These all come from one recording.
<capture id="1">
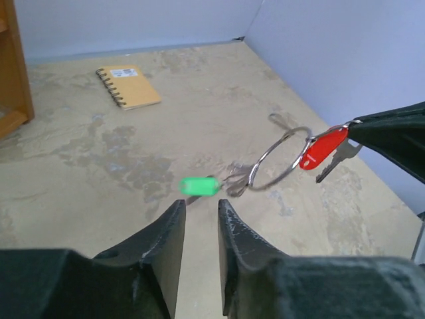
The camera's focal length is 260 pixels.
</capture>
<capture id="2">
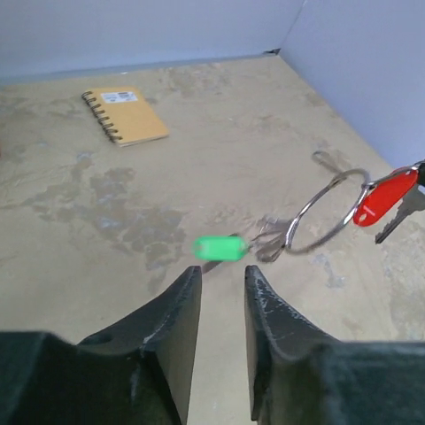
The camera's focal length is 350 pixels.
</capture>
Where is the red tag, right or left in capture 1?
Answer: Right.
